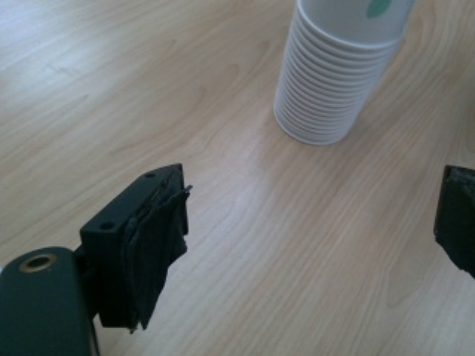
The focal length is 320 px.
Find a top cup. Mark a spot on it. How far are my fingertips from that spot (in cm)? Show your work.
Where the fingertips would meet: at (306, 199), depth ~ 11.4 cm
Top cup: at (362, 24), depth ~ 17.9 cm
Forward = object depth - fingertip depth = 17.9 - 11.4 = 6.5 cm
Right of the fingertips ~ 3.7 cm
Down from the fingertips ~ -9.3 cm
Distance = sqrt(forward**2 + right**2 + down**2) = sqrt(6.5**2 + 3.7**2 + (-9.3)**2) = 11.9 cm
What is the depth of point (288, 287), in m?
0.213
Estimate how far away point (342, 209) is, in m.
0.248
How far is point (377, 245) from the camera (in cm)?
23.8
